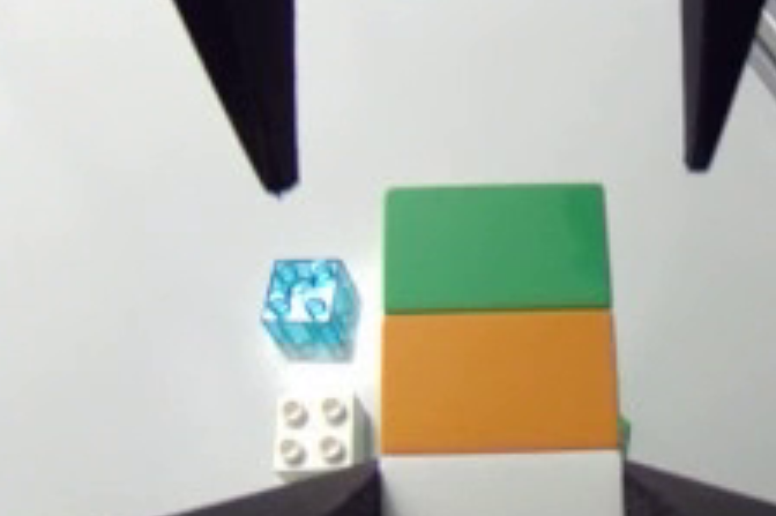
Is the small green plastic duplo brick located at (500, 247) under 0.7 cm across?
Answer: no
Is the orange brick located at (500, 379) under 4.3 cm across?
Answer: yes
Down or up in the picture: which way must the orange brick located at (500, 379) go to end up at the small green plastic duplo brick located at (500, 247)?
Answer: up
